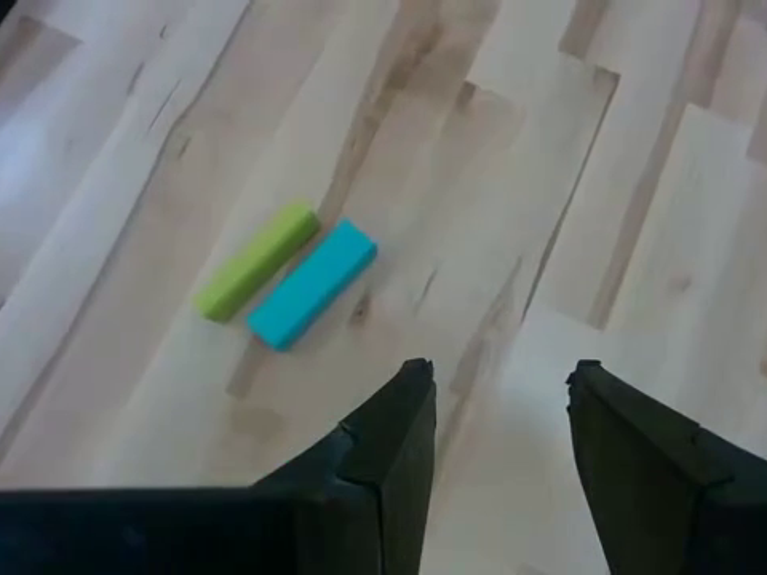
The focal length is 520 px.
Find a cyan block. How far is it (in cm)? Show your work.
Location: (321, 277)
Opposite edges: (262, 338), (363, 233)
Apparent size = sqrt((363 - 262)^2 + (338 - 233)^2) = 146 px
Physical size: about 7.5 cm
Distance from the camera = focal length * physical size / apparent size = 520 * 7.5 / 146 = 26.7 cm
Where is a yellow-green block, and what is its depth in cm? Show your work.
Location: (248, 270)
Opposite edges: (203, 315), (311, 208)
Apparent size = sqrt((311 - 203)^2 + (315 - 208)^2) = 152 px
Physical size: about 7.8 cm
Distance from the camera = focal length * physical size / apparent size = 520 * 7.8 / 152 = 26.7 cm
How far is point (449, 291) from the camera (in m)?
0.29
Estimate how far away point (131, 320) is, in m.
0.28
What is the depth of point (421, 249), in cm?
29.3
